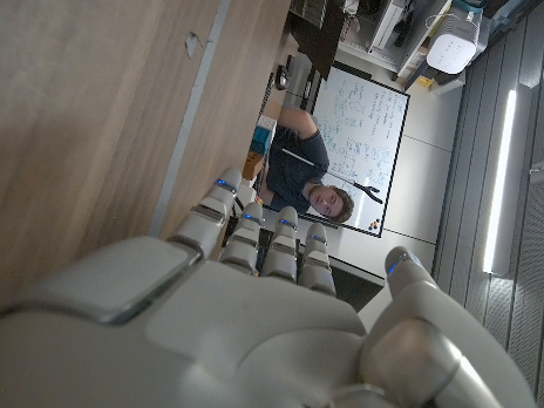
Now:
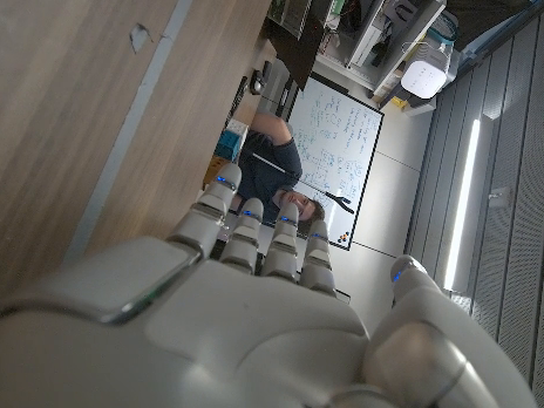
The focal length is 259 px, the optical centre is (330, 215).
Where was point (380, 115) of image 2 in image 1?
[406, 97]
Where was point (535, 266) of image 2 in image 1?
out of view
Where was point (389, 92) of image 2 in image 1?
[414, 71]
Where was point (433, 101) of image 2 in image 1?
[462, 76]
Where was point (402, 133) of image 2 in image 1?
[430, 113]
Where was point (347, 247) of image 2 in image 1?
[378, 235]
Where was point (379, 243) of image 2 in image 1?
[411, 228]
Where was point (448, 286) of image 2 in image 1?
[487, 271]
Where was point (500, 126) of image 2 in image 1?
[539, 94]
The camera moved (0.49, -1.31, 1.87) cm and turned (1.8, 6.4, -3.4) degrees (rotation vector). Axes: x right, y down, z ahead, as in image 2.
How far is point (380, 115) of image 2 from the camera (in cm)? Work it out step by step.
Same point in image 1: (406, 97)
Lens distortion: small, but non-square pixels can throw off triangulation
Depth ~ 225.7 cm
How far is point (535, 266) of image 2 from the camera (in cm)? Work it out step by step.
Same point in image 1: out of view, so can't triangulate
Depth ~ 134.8 cm
